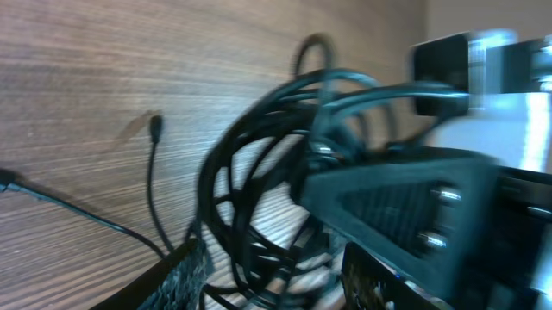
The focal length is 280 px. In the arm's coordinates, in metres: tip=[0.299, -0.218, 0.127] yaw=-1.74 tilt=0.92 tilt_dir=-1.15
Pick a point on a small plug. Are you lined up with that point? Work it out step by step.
Small plug: at (156, 120)
Going straight down, the gripper lands at: (122, 203)
Offset right in the image ≈ 0.022 m
Offset up in the image ≈ 0.060 m
Image right, in the arm's axes = (cos(yaw), sin(yaw)) = (cos(-1.74), sin(-1.74)) = (-0.168, -0.986)
Image up, in the arm's axes = (-sin(yaw), cos(yaw)) = (0.986, -0.168)
Move = offset right · image right + offset up · image up = 0.022 · (-0.168, -0.986) + 0.060 · (0.986, -0.168) = (0.055, -0.032) m
Target = tip + move = (0.299, -0.218) + (0.055, -0.032) = (0.354, -0.250) m
Distance to move = √(0.055² + (-0.032)²) = 0.064 m
Lined up (within 0.02 m)? 0.064 ≥ 0.02, so no
